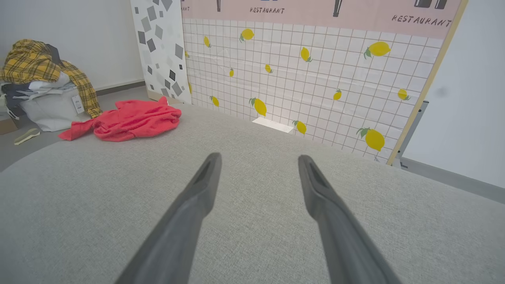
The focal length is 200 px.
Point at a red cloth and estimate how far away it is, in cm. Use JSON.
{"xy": [143, 118], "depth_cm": 44.5}
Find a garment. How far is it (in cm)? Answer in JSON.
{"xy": [36, 57], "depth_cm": 101.5}
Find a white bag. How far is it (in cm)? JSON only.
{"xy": [49, 109], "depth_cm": 110.9}
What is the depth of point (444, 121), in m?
0.799
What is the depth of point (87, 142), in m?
0.430
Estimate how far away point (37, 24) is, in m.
1.261
